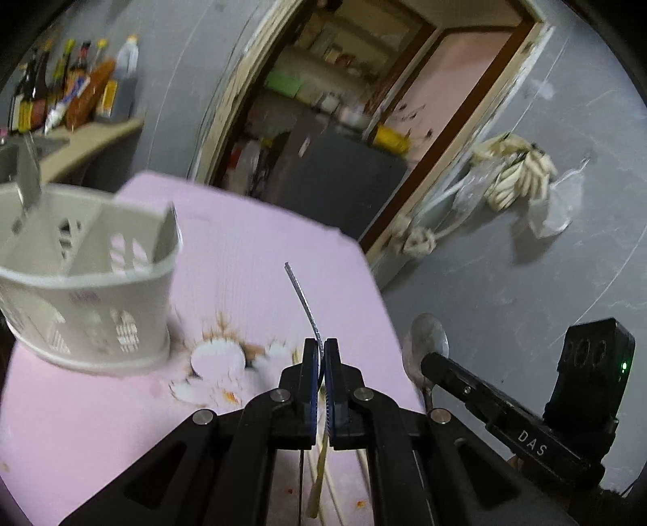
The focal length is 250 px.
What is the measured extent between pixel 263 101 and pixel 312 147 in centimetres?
93.6

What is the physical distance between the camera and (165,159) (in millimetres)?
561

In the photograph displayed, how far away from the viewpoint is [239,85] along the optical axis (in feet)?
1.561

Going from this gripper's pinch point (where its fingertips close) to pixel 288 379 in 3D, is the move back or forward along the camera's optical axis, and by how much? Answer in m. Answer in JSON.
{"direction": "back", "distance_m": 0.038}

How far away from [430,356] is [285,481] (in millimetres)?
156

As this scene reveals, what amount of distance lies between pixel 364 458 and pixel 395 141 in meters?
1.306

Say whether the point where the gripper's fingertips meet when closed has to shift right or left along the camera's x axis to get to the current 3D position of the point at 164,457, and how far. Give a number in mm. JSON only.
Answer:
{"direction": "left", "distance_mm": 42}

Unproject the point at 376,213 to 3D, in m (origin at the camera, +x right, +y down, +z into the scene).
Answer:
(0.303, -0.372, 1.283)

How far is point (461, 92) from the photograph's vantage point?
83.6 cm

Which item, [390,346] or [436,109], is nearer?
[390,346]

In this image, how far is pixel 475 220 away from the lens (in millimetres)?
716

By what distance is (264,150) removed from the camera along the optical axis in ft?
4.925

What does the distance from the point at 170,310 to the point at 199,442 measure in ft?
0.665

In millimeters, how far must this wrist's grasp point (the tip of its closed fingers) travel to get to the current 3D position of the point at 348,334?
208

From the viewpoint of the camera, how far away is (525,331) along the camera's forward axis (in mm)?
490

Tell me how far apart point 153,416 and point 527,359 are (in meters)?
0.755

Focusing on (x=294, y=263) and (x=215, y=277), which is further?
(x=294, y=263)

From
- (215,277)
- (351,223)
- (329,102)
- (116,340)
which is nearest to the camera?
(116,340)

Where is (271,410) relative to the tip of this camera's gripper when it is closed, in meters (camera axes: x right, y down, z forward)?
(-0.015, 0.006, -0.060)

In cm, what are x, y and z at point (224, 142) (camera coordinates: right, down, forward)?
(-28.9, -42.3, 62.9)

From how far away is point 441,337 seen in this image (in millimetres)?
169

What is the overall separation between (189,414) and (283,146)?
1595 millimetres

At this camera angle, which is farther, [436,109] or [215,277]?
[436,109]

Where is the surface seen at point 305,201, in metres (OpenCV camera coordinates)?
(-0.071, -0.388, 1.159)

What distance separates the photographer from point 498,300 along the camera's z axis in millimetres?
593

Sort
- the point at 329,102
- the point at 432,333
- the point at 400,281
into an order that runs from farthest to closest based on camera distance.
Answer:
the point at 329,102 > the point at 400,281 > the point at 432,333

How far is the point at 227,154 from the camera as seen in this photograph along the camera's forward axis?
1320 millimetres
